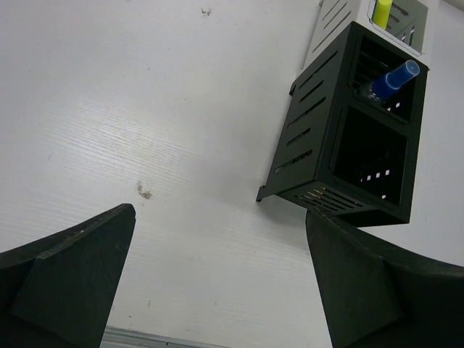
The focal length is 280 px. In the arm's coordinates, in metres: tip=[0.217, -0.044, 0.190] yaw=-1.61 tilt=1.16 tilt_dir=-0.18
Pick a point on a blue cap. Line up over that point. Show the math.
Blue cap: at (386, 86)
Where the gripper would land: (174, 232)
Error right in the image ≈ 0.191 m
Error up in the image ≈ 0.145 m
Image right, in the arm's axes = (cos(yaw), sin(yaw)) = (cos(-1.61), sin(-1.61)) = (-0.039, -0.999)
Image up, in the arm's axes = (-sin(yaw), cos(yaw)) = (0.999, -0.039)
Move = error right · image right + error up · image up = 0.191 · (-0.039, -0.999) + 0.145 · (0.999, -0.039) = (0.137, -0.196) m
Goal = tip + move = (0.217, -0.044) + (0.137, -0.196) = (0.354, -0.240) m
Distance to move = √(0.137² + (-0.196)²) = 0.239 m
Already lined up (within 0.02 m)? 0.239 ≥ 0.02, so no
